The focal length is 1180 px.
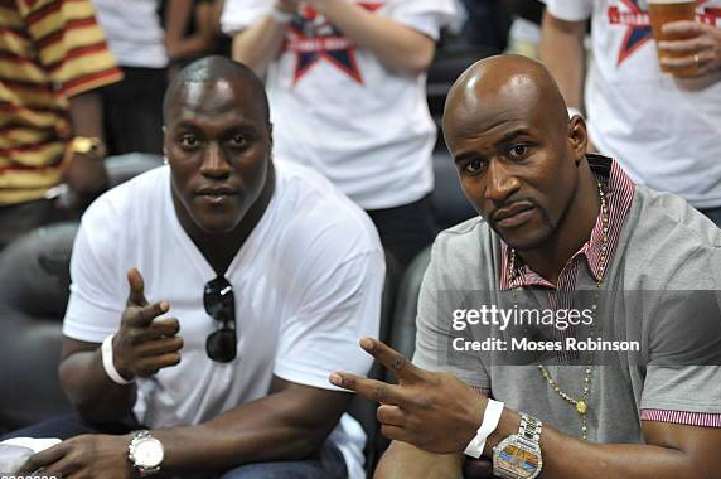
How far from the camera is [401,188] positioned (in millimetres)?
3189

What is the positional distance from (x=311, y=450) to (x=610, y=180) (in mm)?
868

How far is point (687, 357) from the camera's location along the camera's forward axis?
2.04 metres

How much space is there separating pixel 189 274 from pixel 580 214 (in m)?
0.92

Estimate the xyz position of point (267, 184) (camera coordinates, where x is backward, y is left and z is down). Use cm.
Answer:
(-267, 21, -12)

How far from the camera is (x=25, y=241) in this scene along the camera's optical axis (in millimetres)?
3058

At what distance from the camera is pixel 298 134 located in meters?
3.20

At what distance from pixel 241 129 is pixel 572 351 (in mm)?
876

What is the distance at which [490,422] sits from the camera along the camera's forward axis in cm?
198

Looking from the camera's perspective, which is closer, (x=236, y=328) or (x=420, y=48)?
(x=236, y=328)

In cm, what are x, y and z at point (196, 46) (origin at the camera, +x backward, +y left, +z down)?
(-528, 74, -87)

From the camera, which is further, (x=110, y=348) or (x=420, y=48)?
(x=420, y=48)

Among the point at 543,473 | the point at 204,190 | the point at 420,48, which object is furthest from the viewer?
the point at 420,48

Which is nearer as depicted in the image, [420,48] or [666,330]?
[666,330]

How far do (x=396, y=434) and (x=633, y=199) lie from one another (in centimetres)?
64

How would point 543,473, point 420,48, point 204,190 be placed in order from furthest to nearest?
point 420,48 → point 204,190 → point 543,473

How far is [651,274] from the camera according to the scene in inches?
82.1

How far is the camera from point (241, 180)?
254 cm

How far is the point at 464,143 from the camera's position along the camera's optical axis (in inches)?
82.9

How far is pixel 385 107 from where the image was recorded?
10.5ft

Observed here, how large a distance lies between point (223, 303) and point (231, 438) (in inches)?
11.9

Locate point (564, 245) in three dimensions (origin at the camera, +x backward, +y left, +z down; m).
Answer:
(-2.18, -0.38, 0.01)

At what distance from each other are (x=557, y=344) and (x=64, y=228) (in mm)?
1459
